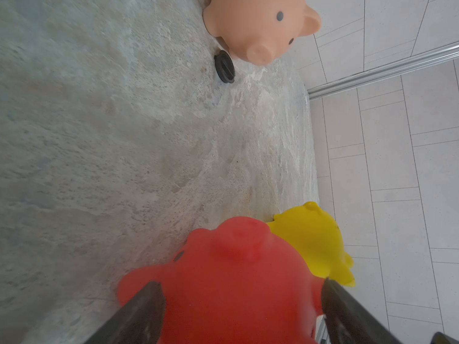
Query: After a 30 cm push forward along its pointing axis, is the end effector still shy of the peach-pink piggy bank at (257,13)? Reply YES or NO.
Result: NO
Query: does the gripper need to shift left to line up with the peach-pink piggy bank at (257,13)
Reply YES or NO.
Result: NO
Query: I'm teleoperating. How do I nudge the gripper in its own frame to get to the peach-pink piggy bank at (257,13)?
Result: 1.4 cm to the right, 12.6 cm up, 17.5 cm forward
